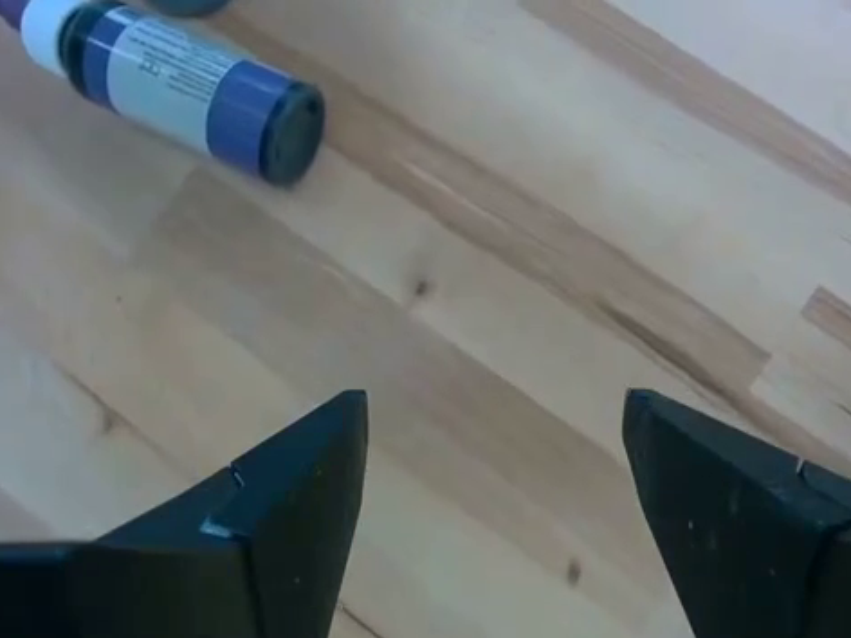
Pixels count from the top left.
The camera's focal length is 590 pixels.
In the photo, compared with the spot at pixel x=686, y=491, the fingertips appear higher.
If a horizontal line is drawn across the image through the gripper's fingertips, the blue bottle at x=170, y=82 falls above it.
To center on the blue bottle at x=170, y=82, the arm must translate left.
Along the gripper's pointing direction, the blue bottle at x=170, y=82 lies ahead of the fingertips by 98 mm.
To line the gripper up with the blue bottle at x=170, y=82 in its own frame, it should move 99 mm to the left and 63 mm up.
